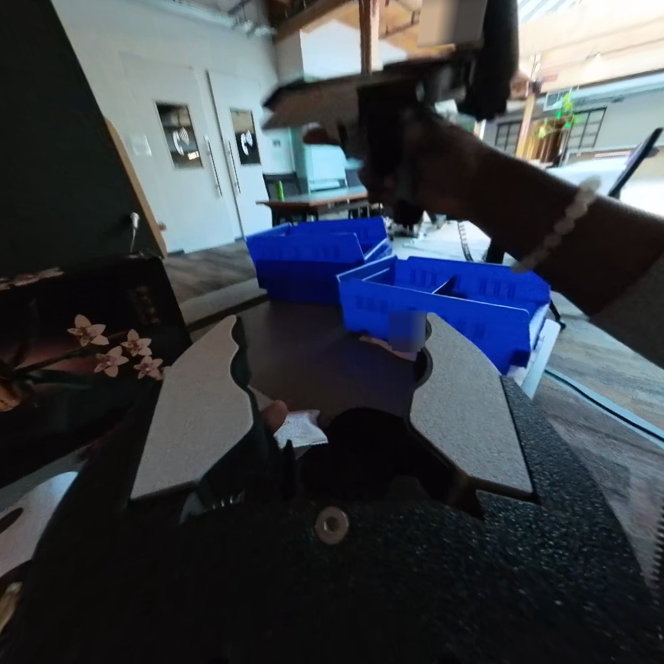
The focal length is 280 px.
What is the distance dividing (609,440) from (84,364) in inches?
60.95

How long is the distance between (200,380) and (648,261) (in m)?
0.284

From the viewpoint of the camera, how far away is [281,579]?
43 millimetres

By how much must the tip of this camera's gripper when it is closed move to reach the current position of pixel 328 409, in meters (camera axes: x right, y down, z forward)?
(-0.005, 0.106, 0.205)

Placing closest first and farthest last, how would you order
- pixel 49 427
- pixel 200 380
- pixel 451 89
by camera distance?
pixel 200 380
pixel 451 89
pixel 49 427

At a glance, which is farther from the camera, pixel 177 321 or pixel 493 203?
pixel 177 321

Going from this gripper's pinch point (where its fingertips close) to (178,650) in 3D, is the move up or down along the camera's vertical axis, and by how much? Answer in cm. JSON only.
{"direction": "down", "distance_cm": 5.2}

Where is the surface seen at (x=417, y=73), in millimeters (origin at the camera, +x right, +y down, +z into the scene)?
(47, -142, 153)

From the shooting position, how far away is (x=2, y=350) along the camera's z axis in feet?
0.832

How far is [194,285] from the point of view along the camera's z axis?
3.041 metres

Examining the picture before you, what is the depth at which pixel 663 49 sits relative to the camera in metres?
3.946

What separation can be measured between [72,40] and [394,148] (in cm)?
520.1

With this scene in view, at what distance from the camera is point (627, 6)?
387.8cm

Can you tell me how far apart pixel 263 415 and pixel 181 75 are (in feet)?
18.250

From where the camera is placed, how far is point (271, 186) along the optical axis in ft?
10.031

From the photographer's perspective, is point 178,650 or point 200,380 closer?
point 178,650

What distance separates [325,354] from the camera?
458 millimetres

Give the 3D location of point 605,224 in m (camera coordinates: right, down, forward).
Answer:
(0.193, -0.076, 0.196)

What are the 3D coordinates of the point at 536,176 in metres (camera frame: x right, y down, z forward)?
(0.152, -0.115, 0.206)

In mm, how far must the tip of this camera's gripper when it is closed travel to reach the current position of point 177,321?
288

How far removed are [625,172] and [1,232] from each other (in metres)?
2.229

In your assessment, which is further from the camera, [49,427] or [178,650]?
[49,427]

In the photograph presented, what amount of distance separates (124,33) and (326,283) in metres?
5.100

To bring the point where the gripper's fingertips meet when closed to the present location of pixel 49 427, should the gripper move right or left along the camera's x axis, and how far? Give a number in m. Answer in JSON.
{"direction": "left", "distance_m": 0.298}

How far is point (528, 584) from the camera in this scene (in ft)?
0.139

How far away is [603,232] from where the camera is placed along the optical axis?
197 millimetres

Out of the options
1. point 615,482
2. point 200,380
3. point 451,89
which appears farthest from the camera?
point 615,482
